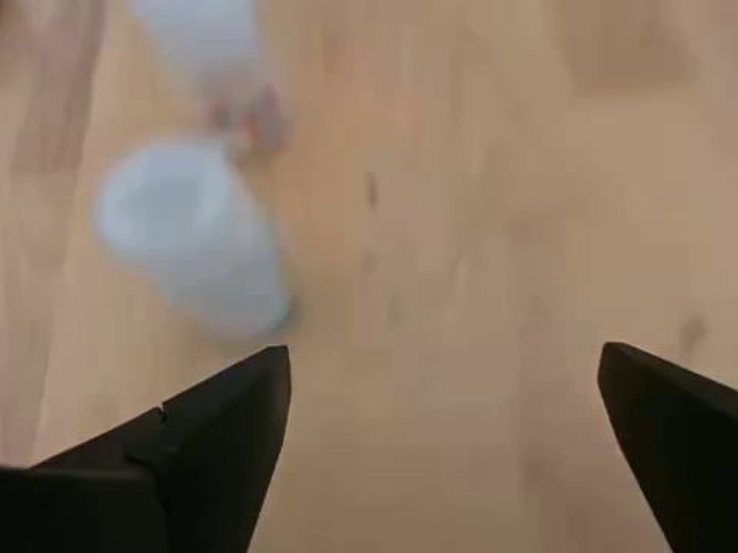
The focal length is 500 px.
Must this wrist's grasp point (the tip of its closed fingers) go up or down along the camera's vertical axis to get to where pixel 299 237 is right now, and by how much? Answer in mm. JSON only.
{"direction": "up", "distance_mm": 32}

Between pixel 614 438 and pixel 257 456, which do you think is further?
pixel 614 438

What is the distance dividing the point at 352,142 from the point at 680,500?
0.14m

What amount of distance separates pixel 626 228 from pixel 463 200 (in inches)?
2.06

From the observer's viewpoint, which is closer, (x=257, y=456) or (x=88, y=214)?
(x=257, y=456)

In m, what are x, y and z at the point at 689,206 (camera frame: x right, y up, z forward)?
(0.103, 0.023, 0.154)

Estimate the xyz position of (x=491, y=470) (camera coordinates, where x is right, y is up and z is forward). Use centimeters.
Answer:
(3.3, -5.2, 13.2)

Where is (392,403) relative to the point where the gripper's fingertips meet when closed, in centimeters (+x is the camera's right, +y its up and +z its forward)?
(-0.9, -1.7, 3.4)

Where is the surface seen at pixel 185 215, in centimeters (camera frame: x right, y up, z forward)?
(-4.0, 1.3, 11.2)

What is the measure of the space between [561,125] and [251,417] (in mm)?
146

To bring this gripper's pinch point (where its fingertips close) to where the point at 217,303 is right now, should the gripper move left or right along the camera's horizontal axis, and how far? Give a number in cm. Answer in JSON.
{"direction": "left", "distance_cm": 5.6}

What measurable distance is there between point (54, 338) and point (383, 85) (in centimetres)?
14.2

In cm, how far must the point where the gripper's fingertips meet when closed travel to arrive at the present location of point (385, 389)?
4.0

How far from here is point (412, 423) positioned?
5.48 inches

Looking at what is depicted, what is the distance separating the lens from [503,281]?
0.15m

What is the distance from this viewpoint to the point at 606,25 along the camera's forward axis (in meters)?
0.19

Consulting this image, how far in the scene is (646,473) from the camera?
0.287 ft

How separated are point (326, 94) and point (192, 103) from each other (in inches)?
2.04

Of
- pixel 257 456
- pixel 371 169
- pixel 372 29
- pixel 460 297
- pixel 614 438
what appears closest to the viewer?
pixel 257 456

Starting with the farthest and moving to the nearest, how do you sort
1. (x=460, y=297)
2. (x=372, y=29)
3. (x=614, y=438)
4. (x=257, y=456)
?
(x=372, y=29)
(x=460, y=297)
(x=614, y=438)
(x=257, y=456)

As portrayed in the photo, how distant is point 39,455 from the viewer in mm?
148

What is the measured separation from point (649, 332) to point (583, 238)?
0.113 feet

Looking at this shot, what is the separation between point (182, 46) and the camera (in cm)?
14.0

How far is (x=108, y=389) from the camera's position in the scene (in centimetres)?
15.4

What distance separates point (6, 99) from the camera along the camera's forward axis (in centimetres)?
20.7

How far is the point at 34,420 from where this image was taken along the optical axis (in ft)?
0.50
